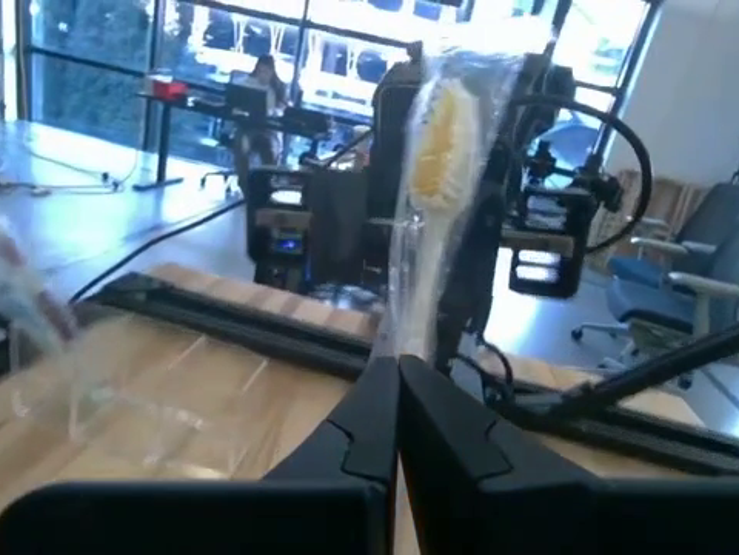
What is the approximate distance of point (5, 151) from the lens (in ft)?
12.48

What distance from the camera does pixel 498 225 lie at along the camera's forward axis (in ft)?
0.82

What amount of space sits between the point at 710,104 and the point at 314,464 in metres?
4.70

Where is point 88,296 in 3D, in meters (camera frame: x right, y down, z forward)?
(-0.314, 0.021, 0.544)

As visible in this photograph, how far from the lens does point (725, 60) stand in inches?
145.47

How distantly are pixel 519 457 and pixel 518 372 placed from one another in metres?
0.61

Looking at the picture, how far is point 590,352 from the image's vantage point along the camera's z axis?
115.77 inches

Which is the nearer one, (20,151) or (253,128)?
(253,128)

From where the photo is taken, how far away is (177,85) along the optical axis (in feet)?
12.13

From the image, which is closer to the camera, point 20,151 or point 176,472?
point 176,472

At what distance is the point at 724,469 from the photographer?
0.51 metres

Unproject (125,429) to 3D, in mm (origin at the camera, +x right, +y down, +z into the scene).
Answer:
(-196, 122, 391)

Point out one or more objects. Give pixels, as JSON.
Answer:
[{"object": "wrapped toothbrush", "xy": [431, 154]}]

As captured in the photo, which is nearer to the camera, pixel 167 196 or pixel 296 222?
pixel 296 222

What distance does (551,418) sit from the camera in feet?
1.71

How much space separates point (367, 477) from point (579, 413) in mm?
522

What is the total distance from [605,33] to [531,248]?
13.985 ft

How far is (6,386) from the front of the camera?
405 mm
